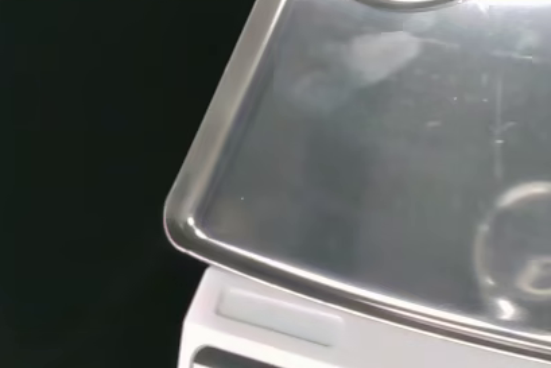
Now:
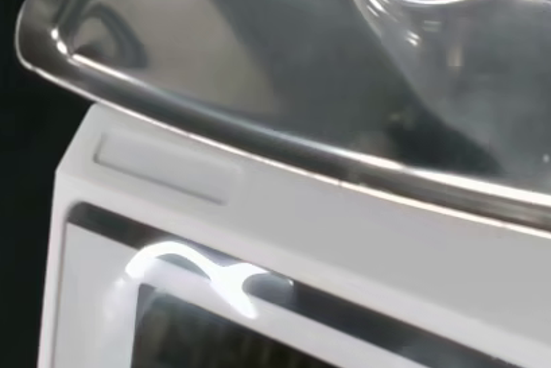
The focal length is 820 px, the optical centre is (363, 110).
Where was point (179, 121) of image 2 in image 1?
[307, 290]
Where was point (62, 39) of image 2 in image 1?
[195, 224]
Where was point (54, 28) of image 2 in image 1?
[190, 217]
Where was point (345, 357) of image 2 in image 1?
out of view
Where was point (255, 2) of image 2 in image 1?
[348, 195]
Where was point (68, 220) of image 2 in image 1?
[194, 361]
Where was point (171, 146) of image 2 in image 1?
[281, 301]
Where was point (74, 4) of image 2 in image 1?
[204, 197]
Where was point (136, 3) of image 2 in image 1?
[252, 195]
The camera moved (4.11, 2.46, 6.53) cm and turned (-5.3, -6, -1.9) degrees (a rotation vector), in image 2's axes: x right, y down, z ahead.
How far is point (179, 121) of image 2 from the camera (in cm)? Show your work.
In image 1: (307, 290)
Lens distortion: small
Corrected for the turn = (307, 290) rotated by (5.3, 6, 1.9) degrees = (389, 211)
Parallax in x = 389 − 179 = 210 px
Pixels from centre = 389 − 363 = 26 px
Depth = (focal length × move right − pixels from centre × move ahead) / parallax = (820 × 4.11 − 26 × 6.53) / 210 = (3370.2 − 169.78) / 210 = 3200.42 / 210 = 15.2 cm
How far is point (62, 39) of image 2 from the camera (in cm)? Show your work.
In image 1: (195, 224)
Lens distortion: small
Corrected for the turn = (195, 224) rotated by (5.3, 6, 1.9) degrees = (282, 142)
Parallax in x = 282 − 62 = 220 px
Pixels from centre = 282 − 363 = -81 px
Depth = (focal length × move right − pixels from centre × move ahead) / parallax = (820 × 4.11 − (-81) × 6.53) / 220 = (3370.2 − (-528.93)) / 220 = 3899.13 / 220 = 17.7 cm
